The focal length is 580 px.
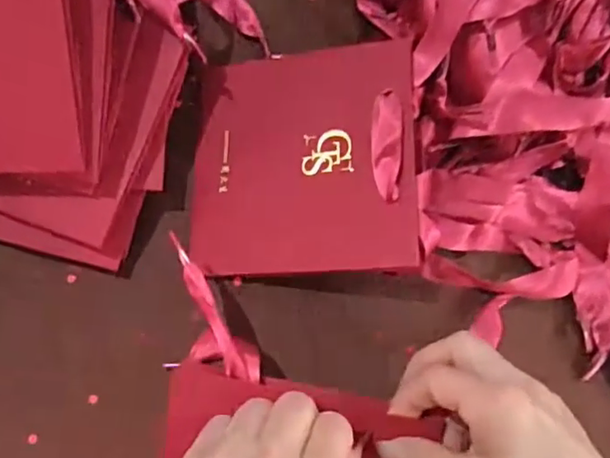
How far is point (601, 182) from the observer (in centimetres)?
32.4

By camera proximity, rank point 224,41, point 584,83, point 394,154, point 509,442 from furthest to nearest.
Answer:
point 224,41, point 584,83, point 394,154, point 509,442

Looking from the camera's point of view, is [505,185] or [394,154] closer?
[394,154]

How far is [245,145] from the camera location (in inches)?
14.11

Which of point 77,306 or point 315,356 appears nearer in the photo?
point 77,306

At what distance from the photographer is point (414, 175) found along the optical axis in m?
0.320

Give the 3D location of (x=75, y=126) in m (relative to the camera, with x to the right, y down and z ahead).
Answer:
(-0.120, -0.053, 0.301)

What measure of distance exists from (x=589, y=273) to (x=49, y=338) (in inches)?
12.89

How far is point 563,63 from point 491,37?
0.195ft

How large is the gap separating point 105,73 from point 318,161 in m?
0.127

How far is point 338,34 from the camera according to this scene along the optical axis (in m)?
0.397

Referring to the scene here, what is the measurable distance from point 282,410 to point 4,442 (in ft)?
0.585

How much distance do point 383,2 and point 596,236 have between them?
8.18 inches

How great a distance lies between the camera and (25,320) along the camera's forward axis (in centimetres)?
34.0

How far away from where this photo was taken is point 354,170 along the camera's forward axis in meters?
0.331

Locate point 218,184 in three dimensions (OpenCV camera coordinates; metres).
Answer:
(-0.054, -0.027, 0.358)

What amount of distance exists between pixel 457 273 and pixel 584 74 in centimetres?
14.4

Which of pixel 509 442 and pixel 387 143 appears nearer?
pixel 509 442

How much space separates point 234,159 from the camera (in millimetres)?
358

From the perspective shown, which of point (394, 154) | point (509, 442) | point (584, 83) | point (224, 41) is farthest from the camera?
point (224, 41)

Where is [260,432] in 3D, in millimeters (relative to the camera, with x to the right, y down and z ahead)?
(-19, 86, 243)

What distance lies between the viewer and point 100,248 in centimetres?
32.7

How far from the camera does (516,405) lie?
9.49 inches
